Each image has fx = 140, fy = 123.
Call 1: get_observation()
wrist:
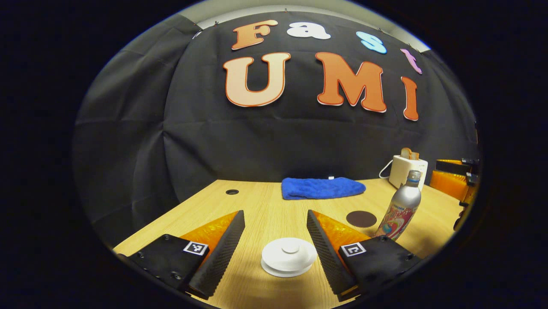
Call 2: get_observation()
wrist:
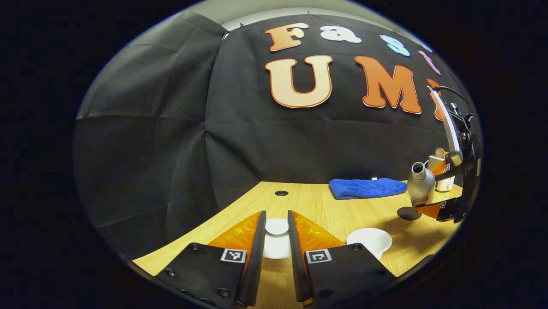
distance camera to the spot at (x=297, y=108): 0.57 metres
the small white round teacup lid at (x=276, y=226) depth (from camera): 0.11 metres
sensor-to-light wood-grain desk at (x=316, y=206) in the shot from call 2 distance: 0.42 metres
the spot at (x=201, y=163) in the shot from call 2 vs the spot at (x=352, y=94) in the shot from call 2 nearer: The spot at (x=352, y=94) in the shot from call 2
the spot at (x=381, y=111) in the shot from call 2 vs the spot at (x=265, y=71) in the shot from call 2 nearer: The spot at (x=381, y=111) in the shot from call 2
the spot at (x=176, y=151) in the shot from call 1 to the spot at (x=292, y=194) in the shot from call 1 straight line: 0.62 metres
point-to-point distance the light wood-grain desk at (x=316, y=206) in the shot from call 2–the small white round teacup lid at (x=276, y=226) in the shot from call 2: 0.36 metres
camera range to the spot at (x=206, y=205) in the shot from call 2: 0.61 metres
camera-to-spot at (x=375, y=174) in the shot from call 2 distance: 0.54 metres
